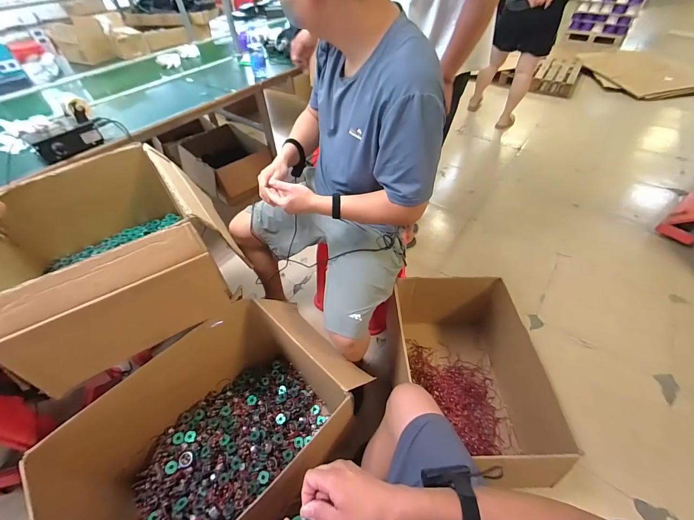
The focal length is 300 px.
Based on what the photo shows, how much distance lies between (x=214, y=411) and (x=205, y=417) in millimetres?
31

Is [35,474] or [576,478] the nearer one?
[35,474]

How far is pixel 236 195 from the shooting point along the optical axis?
6.317 ft

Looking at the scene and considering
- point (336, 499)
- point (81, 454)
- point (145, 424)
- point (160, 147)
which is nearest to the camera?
point (336, 499)

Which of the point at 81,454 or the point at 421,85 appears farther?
the point at 81,454

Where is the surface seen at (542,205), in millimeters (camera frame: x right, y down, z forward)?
(1196, -335, 1829)

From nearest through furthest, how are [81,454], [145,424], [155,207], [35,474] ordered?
[35,474], [81,454], [145,424], [155,207]

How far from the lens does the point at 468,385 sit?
1164mm

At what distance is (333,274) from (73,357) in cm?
68.6

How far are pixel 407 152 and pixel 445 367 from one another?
92.7 centimetres

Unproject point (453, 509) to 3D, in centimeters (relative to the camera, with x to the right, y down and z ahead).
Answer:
(13.5, 31.7, 38.0)

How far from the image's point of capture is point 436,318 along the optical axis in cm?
129.4

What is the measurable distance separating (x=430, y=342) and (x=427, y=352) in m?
0.049

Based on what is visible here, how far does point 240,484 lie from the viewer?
0.935 metres

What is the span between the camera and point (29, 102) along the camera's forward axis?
1.641 metres

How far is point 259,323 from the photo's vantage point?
1085 millimetres

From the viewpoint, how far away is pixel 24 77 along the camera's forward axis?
1.584 m

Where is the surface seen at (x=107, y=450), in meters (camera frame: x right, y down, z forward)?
(-0.687, 0.547, 0.859)

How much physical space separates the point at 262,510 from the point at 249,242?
765mm

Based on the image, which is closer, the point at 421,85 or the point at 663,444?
the point at 421,85

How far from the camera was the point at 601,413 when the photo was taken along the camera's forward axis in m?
1.271

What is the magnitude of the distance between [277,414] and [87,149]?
3.721 feet

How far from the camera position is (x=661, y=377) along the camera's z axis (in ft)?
3.969
